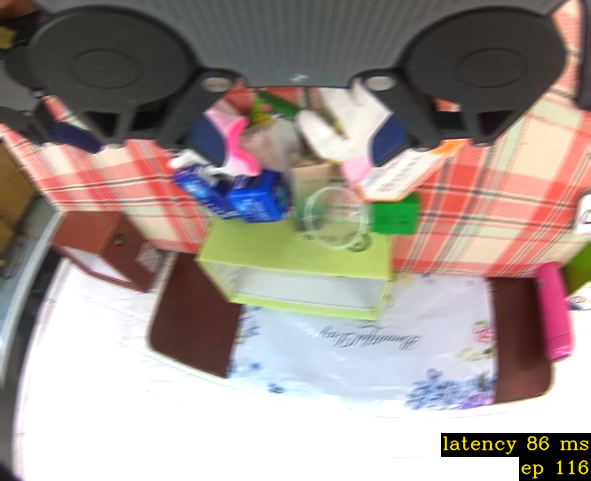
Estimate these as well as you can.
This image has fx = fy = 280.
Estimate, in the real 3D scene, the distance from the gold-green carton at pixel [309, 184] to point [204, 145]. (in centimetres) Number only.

17.8

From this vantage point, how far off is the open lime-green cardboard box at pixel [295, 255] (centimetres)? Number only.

36.8

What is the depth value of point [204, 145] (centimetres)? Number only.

11.4

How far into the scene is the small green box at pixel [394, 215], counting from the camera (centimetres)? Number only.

33.4

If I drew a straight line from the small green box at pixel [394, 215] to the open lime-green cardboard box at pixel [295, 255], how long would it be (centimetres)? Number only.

14.1

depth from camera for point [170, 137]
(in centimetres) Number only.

8.6

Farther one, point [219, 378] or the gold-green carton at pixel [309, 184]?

point [219, 378]

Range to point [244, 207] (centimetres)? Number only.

32.7

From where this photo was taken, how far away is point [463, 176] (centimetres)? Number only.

28.1

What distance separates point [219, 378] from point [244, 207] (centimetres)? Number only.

34.4

